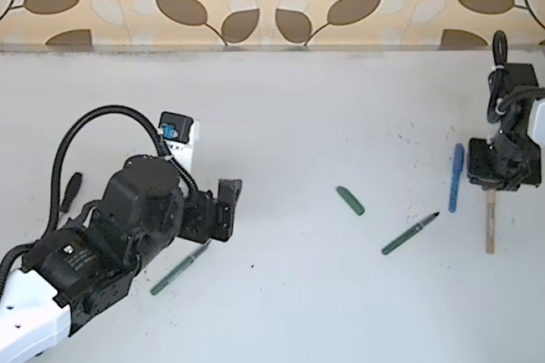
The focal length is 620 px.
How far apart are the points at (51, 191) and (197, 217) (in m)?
0.160
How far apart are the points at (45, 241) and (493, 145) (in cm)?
61.2
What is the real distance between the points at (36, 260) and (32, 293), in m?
0.034
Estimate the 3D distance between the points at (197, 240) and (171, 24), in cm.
61.6
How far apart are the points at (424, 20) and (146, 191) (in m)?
0.821
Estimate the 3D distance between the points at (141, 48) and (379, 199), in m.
0.558
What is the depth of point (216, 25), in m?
1.225
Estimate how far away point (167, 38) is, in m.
1.243
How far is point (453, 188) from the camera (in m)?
1.018
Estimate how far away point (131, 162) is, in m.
0.591
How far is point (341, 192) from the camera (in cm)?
101.4
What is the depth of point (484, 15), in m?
1.187
